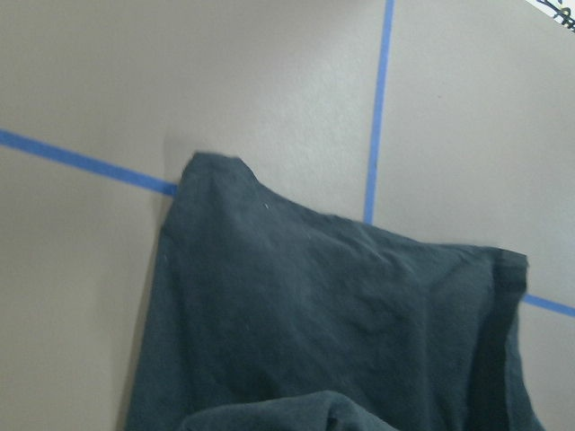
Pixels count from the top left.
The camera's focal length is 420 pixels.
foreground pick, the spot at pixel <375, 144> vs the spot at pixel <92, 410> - The spot at pixel <92, 410>.
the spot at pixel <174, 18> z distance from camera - 13.3 in.
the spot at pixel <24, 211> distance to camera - 10.3 in.
